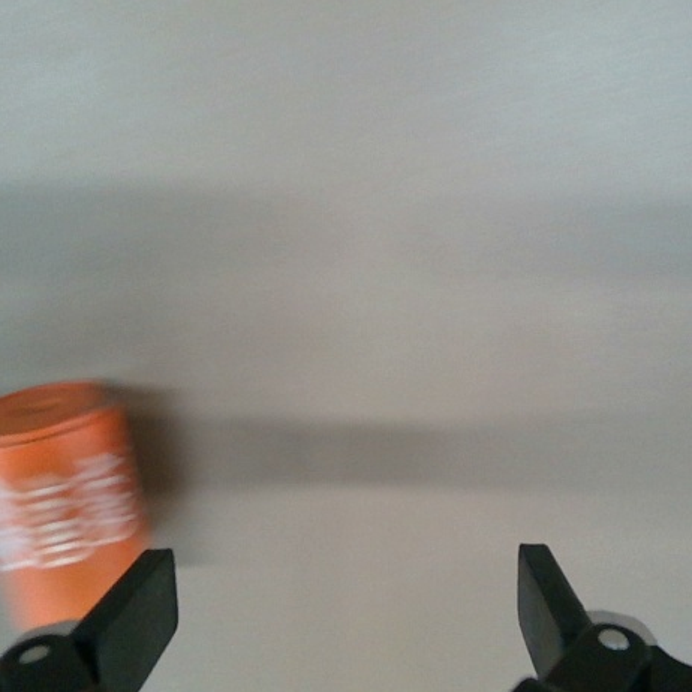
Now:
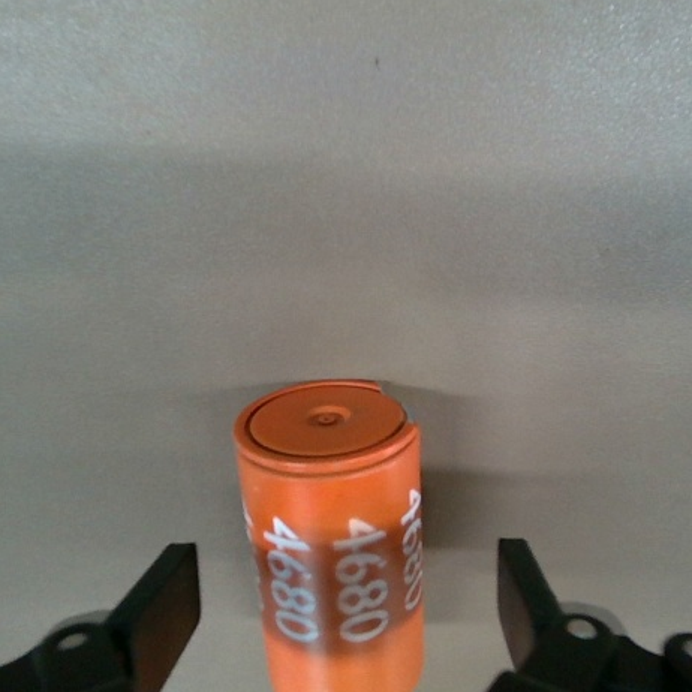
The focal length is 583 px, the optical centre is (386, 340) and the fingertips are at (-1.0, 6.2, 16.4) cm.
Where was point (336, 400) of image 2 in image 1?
[56, 395]
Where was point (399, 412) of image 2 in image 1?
[101, 398]
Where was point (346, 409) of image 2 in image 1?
[59, 399]
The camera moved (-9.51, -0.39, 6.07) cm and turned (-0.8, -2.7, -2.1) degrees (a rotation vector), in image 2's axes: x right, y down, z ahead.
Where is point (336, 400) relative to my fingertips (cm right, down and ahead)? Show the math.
Match in image 1: (56, 395)
Lens distortion: small
Corrected for the turn = (56, 395) rotated by (0.8, 2.7, 2.1) degrees = (90, 374)
Disparity in x = 90 - 336 = -246 px
Pixels from centre = 90 - 386 = -296 px
Depth = (focal length * move right - pixels from centre * move ahead) / disparity = (583 * (-9.51) - (-296) * 6.07) / (-246) = (-5544.33 - (-1796.72)) / (-246) = -3747.61 / (-246) = 15.2 cm
Right of the camera = (x - centre x) * depth / focal length = (336 - 386) * 15.2 / 583 = -1.3 cm
Down from the camera = (y - centre y) * depth / focal length = (400 - 340) * 15.2 / 583 = 1.6 cm
Offset = (right, down, depth) - fingertips = (-1.3, 1.6, 15.2) - (-1.0, 6.2, 16.4) = (-0.3, -4.6, -1.2) cm
If I closed now, would that point be between the fingertips? no
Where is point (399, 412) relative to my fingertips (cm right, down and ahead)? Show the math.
Match in image 1: (101, 398)
Lens distortion: small
Corrected for the turn = (101, 398) rotated by (0.8, 2.7, 2.1) degrees = (133, 379)
Disparity in x = 133 - 399 = -266 px
Pixels from centre = 133 - 386 = -253 px
Depth = (focal length * move right - pixels from centre * move ahead) / disparity = (583 * (-9.51) - (-253) * 6.07) / (-266) = (-5544.33 - (-1535.71)) / (-266) = -4008.62 / (-266) = 15.1 cm
Right of the camera = (x - centre x) * depth / focal length = (399 - 386) * 15.1 / 583 = 0.3 cm
Down from the camera = (y - centre y) * depth / focal length = (412 - 340) * 15.1 / 583 = 1.9 cm
Offset = (right, down, depth) - fingertips = (0.3, 1.9, 15.1) - (-1.0, 6.2, 16.4) = (1.3, -4.3, -1.3) cm
If I closed now, would that point be between the fingertips? no
